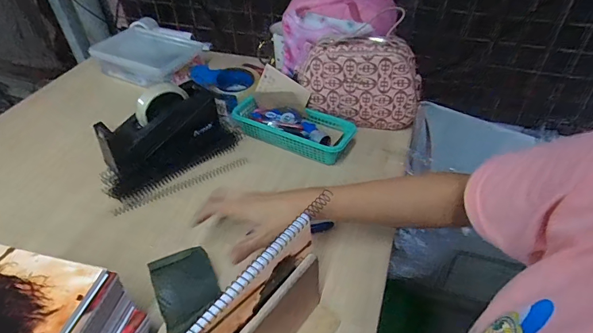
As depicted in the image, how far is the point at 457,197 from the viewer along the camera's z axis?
0.456 m

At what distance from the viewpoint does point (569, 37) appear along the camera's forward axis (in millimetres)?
823

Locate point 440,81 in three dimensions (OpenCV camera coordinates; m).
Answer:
(0.378, -0.224, 0.993)

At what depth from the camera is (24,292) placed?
14.08 inches

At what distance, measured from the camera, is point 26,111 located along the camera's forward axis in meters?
0.801

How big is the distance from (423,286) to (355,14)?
1.859 feet

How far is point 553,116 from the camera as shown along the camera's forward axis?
3.091 feet

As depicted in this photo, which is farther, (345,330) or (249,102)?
(249,102)

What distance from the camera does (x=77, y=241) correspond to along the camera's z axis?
0.558 meters

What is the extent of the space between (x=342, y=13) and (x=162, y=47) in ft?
1.734

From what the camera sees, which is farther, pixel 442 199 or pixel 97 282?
pixel 442 199

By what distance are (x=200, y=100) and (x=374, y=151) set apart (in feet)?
1.095

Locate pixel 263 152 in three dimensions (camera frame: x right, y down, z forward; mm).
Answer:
(-62, -27, 713)

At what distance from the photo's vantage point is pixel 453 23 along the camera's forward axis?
2.853 ft

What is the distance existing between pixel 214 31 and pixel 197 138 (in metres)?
0.480

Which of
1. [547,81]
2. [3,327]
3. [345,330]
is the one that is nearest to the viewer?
[3,327]

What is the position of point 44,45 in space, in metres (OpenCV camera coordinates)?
(-0.778, -0.375, 1.167)

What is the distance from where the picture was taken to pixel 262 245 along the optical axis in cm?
44.3

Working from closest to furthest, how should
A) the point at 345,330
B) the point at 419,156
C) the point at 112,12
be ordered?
the point at 345,330 → the point at 419,156 → the point at 112,12

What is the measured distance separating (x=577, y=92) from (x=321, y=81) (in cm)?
64.3

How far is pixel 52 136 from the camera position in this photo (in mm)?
733

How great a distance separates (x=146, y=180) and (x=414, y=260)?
53.6 cm

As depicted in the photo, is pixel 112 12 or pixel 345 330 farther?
pixel 112 12
